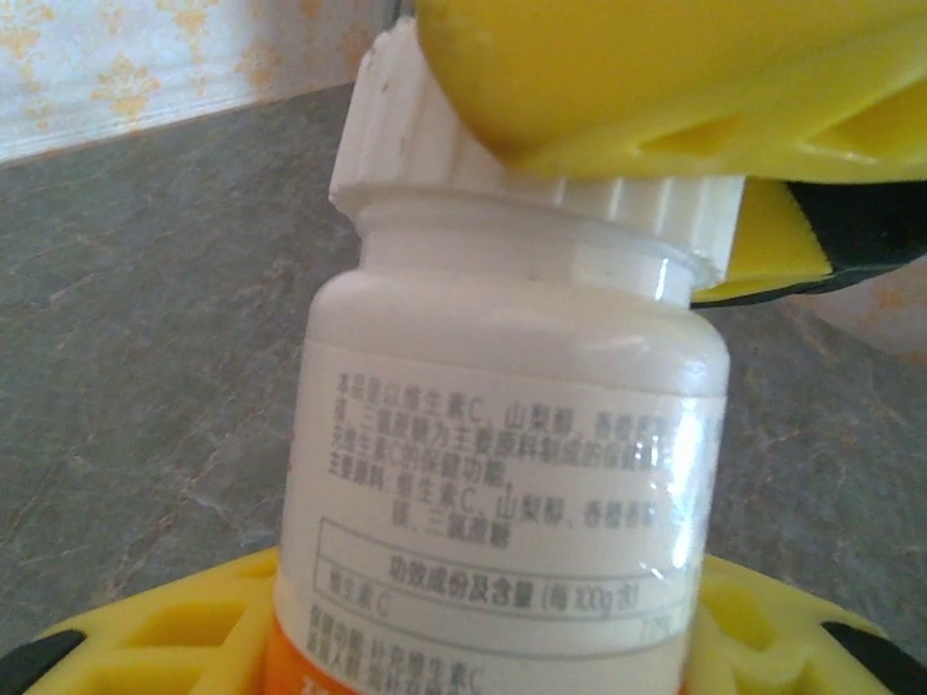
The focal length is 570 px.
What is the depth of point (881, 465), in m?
0.420
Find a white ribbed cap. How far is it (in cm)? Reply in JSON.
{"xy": [407, 141], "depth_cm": 5.4}
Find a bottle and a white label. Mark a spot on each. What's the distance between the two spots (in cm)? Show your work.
Bottle: pixel (513, 382), depth ~ 5.0 cm
White label: pixel (494, 529), depth ~ 5.0 cm
Gap across the image ~ 1.3 cm
Depth gap = 5.0 - 5.0 = 0.0 cm
Distance = sqrt(gap across the image**2 + depth gap**2) = sqrt(1.3**2 + 0.0**2) = 1.3 cm
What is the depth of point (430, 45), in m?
0.046
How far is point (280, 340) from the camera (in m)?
0.372
